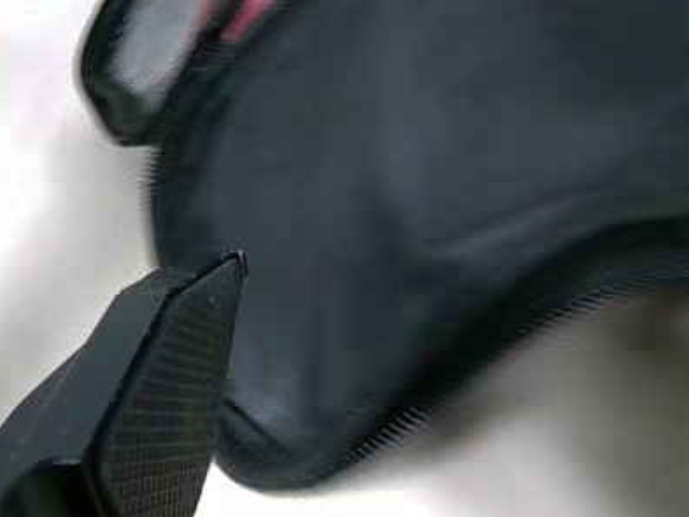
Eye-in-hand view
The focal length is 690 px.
distance from the surface at (430, 475) to the surface at (533, 516) is roughly 2.0 cm
The additional distance from the camera to the surface at (430, 475), beyond the surface at (204, 424), is 3.3 cm.
In the real scene, the surface at (227, 120) and the surface at (507, 456) are separated by 12.6 cm, point to point.
From the lens, the surface at (533, 516) is about 10.9 cm away.
The estimated depth of the surface at (507, 456) from the camera is 11.5 cm.
The camera is separated from the surface at (241, 149) by 19.1 cm.
